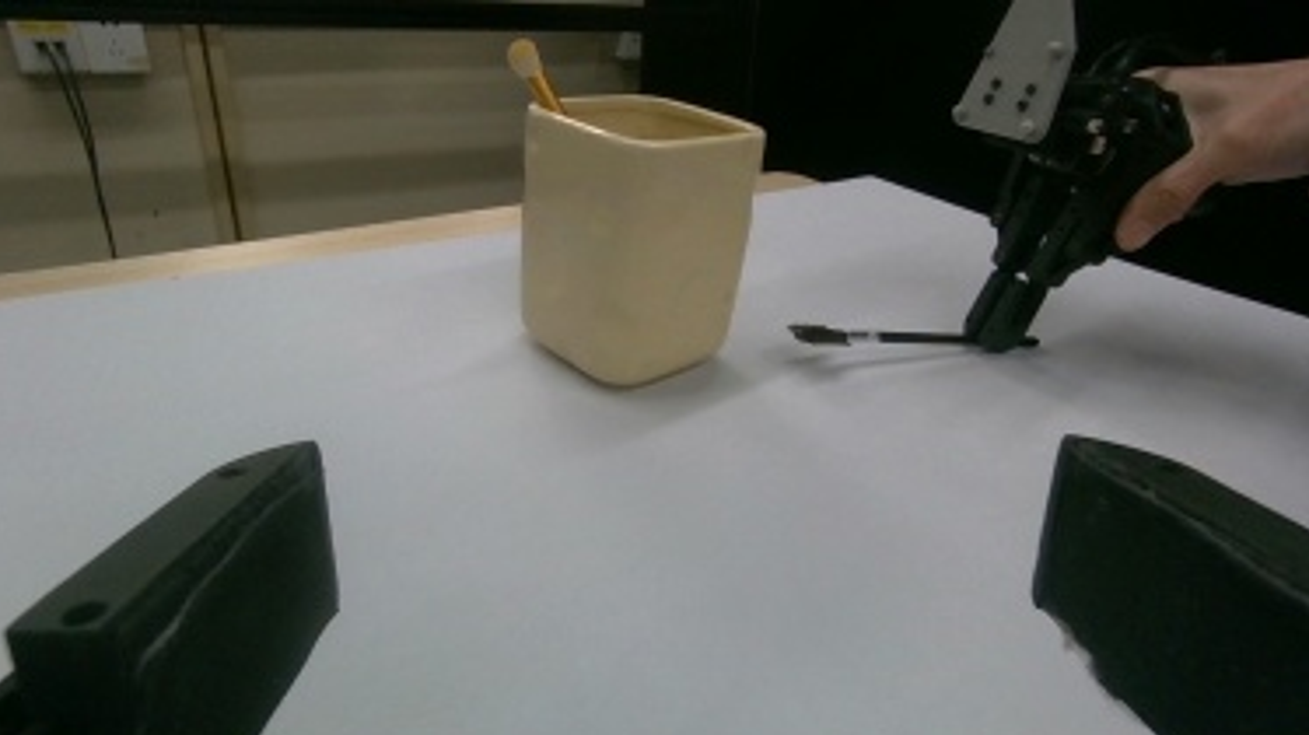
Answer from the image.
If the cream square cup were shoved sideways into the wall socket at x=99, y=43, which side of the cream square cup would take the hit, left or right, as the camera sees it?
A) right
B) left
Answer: B) left
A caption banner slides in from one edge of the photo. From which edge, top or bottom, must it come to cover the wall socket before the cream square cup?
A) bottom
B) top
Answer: B) top
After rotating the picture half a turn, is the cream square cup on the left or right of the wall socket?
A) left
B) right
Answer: A) left
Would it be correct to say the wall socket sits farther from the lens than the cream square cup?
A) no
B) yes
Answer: B) yes
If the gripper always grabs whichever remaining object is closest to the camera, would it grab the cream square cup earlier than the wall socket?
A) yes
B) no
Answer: A) yes
